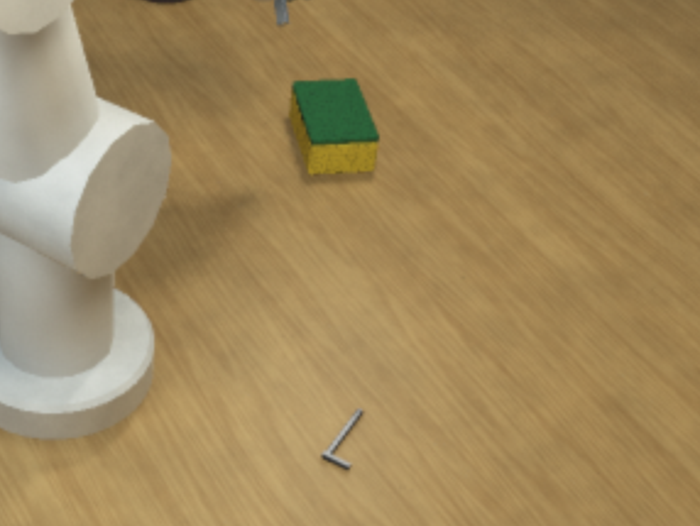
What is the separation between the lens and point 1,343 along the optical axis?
1.01 m

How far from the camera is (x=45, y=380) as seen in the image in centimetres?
99.7

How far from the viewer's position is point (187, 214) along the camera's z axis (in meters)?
1.21

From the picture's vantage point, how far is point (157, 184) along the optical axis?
3.103 ft

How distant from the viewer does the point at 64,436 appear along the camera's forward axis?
997 millimetres

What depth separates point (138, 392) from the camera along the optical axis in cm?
102.2
